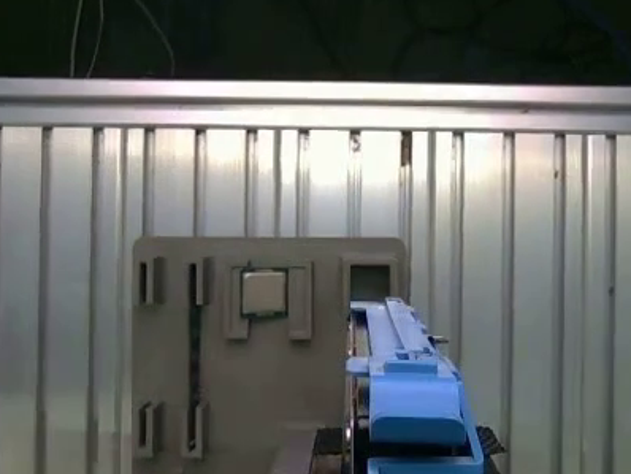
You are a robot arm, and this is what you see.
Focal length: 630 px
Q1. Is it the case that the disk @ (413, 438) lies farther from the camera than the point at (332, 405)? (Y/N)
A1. N

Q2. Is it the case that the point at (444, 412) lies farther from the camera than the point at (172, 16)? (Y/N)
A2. N

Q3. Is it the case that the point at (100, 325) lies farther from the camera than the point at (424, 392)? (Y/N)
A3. Y

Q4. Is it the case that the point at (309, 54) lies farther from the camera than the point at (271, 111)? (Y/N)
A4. Y

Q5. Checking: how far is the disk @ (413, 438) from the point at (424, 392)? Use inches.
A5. roughly 0.4 in

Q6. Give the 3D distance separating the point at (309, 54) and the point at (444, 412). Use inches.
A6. They're about 50.4 in apart.

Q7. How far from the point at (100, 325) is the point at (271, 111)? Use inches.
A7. Estimated: 8.4 in.

